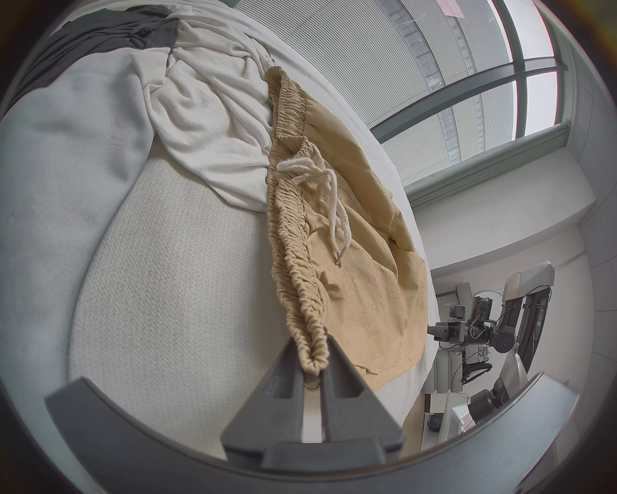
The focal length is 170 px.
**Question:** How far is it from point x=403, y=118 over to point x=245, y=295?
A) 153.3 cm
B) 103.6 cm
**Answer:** A

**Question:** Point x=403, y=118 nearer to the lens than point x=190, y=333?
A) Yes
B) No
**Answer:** B

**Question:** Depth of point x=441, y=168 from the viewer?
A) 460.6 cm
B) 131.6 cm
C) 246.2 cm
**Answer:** B

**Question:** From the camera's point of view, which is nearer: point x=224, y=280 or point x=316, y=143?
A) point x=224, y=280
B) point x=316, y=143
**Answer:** A

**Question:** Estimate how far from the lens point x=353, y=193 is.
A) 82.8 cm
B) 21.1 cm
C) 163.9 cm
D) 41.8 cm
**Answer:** B

